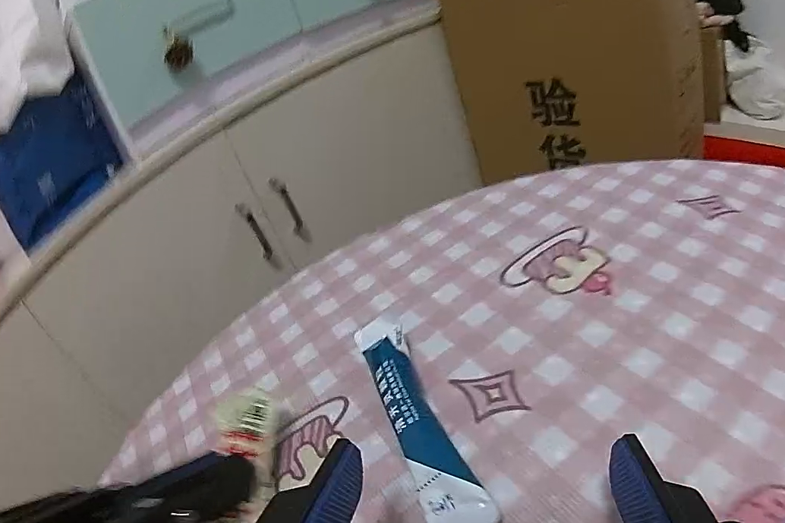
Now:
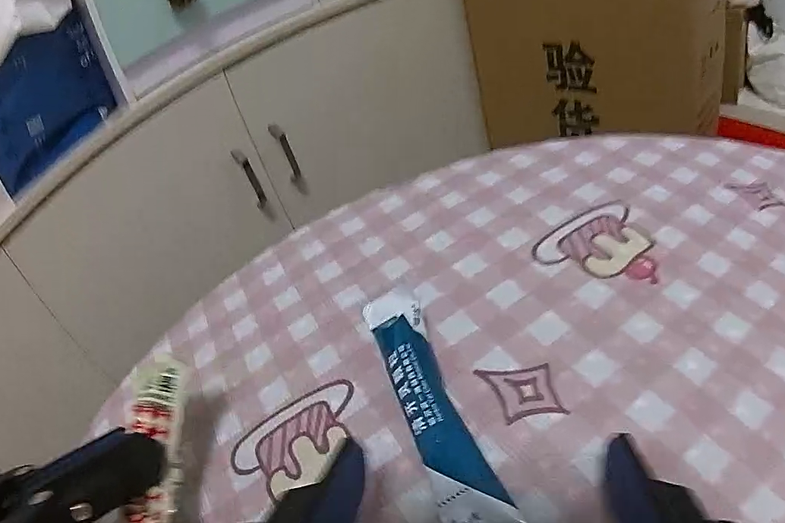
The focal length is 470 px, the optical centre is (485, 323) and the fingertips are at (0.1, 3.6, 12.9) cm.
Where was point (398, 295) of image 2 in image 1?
[383, 321]
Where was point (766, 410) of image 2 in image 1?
[710, 395]
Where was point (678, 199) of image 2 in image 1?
[634, 218]
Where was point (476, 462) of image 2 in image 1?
[450, 453]
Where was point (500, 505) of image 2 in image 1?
[469, 486]
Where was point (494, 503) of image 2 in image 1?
[463, 484]
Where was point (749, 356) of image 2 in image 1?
[694, 349]
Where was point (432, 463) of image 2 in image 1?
[411, 455]
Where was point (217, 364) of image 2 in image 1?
[231, 392]
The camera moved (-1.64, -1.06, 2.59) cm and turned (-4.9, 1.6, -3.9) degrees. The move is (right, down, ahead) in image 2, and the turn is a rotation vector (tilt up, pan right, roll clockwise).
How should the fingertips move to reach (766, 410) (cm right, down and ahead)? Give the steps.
Match in image 1: (710, 395)
Lens distortion: too large to triangulate
Depth by eye ~ 13.0 cm
Right of the camera ~ 9.0 cm
Down from the camera ~ 2.8 cm
Offset = (right, down, depth) - fingertips = (9.0, 2.8, 13.0) - (0.1, 3.6, 12.9) = (8.9, -0.8, 0.1) cm
Between the fingers? no
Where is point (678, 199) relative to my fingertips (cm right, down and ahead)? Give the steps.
Match in image 1: (634, 218)
Lens distortion: too large to triangulate
Depth by eye ~ 20.7 cm
Right of the camera ~ 9.3 cm
Down from the camera ~ -6.0 cm
Offset = (right, down, depth) - fingertips = (9.3, -6.0, 20.7) - (0.1, 3.6, 12.9) = (9.2, -9.6, 7.8) cm
Between the fingers? no
